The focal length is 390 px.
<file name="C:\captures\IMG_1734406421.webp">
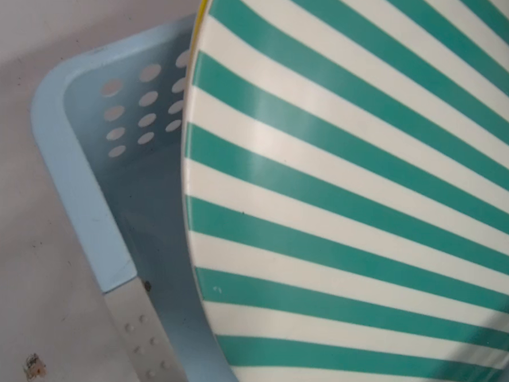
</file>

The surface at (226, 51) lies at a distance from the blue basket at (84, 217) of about 63mm.
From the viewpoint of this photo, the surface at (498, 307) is 218mm away.
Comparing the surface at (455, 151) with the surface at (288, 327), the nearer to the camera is the surface at (288, 327).
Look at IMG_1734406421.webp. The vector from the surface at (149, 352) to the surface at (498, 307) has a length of 188mm.
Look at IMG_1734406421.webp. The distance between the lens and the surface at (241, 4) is 118mm.
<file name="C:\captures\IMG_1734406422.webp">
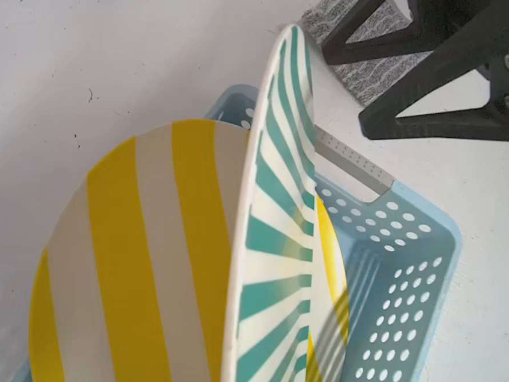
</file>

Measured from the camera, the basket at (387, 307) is 353mm away.
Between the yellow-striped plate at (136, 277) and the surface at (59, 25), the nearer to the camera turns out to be the yellow-striped plate at (136, 277).
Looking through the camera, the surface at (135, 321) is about 190mm away.
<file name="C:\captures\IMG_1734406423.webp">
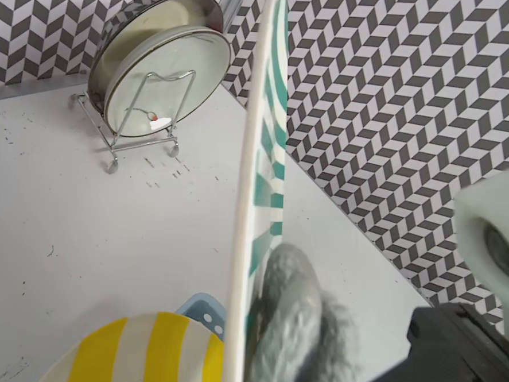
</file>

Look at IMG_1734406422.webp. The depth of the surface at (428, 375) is 357mm.
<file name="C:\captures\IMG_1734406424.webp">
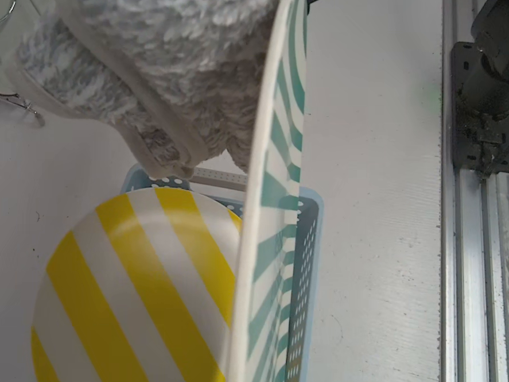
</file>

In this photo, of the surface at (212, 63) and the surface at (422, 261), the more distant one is the surface at (422, 261).
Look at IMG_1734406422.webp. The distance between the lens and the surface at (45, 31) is 371mm.
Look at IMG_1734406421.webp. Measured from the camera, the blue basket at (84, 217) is 106mm away.
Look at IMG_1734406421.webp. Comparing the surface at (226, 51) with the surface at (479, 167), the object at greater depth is the surface at (479, 167).
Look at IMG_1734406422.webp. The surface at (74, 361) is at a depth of 186mm.
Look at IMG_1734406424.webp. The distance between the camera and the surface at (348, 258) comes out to 458mm.
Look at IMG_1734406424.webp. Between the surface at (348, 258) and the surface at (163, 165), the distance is 313mm.
